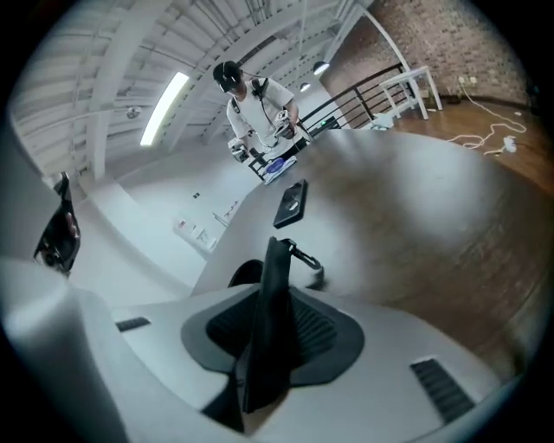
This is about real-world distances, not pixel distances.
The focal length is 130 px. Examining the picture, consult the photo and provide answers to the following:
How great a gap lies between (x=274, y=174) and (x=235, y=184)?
3.836 m

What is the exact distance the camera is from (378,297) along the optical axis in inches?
3.27

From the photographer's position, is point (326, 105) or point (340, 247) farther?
point (326, 105)

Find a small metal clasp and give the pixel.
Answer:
(303, 258)

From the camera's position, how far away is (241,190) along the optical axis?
430.4 centimetres

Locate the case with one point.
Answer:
[271,329]

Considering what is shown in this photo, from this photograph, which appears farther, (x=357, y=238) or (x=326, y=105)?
(x=326, y=105)

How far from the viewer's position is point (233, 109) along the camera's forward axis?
0.839m

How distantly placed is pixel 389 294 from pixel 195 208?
3301 millimetres

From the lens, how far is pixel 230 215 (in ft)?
11.115

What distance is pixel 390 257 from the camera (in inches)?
3.82

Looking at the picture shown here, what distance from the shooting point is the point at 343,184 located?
23.6 centimetres

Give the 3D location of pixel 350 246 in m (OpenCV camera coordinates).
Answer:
(0.087, 0.033, 0.142)

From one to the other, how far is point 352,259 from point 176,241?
2486mm

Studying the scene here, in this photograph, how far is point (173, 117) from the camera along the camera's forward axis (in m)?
1.986

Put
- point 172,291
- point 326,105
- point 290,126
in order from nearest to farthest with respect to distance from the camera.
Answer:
point 290,126 → point 172,291 → point 326,105

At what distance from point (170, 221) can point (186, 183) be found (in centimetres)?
110.0

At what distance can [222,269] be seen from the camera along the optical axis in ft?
1.192

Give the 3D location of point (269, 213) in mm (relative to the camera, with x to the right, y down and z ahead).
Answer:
(-23, -16, 410)
